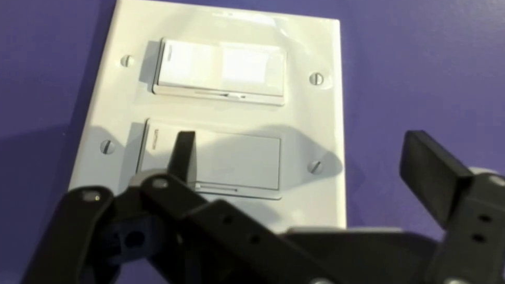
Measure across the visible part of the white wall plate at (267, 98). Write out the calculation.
True size ≈ 12.3 cm
Opposite edges: (91, 103), (342, 129)
Size in the image = √((342 - 91)² + (129 - 103)²) = 252 px
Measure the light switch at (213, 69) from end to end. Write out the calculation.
True size ≈ 6.4 cm
Opposite edges: (158, 65), (284, 76)
Size in the image = √((284 - 158)² + (76 - 65)²) = 126 px
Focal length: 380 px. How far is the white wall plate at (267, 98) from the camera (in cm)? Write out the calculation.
Depth = focal length · true size / size in the image = 380 · 12.3 / 252 = 18.5 cm
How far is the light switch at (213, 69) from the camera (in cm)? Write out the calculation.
Depth = focal length · true size / size in the image = 380 · 6.4 / 126 = 19.3 cm
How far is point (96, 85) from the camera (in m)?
0.191
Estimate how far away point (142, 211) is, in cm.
11.2
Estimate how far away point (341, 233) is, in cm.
9.5
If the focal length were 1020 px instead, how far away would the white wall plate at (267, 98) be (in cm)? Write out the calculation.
Depth = focal length · true size / size in the image = 1020 · 12.3 / 252 = 49.8 cm
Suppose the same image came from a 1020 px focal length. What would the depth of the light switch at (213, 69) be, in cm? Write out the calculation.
Depth = focal length · true size / size in the image = 1020 · 6.4 / 126 = 51.8 cm
